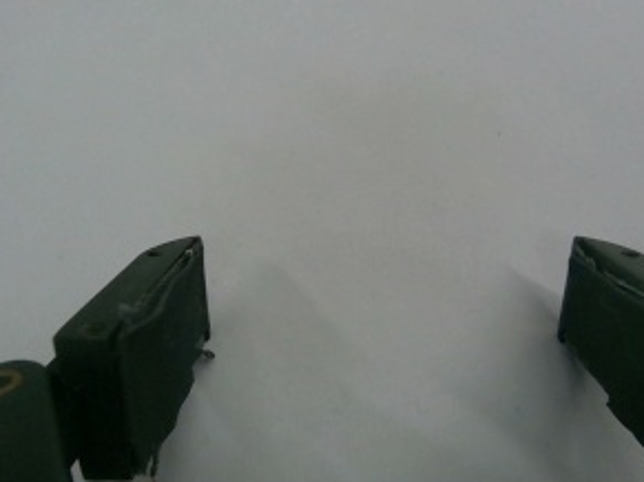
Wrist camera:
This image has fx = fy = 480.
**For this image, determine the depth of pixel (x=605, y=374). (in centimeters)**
About 7.5 centimeters.

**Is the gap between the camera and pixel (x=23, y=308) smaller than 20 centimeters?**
Yes.

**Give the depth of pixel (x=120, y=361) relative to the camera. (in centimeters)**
About 6.2 centimeters.

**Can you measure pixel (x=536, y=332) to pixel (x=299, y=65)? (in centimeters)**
About 10.0 centimeters.

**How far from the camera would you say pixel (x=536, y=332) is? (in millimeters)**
About 104 millimeters.

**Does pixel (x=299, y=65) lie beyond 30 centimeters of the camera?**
No.

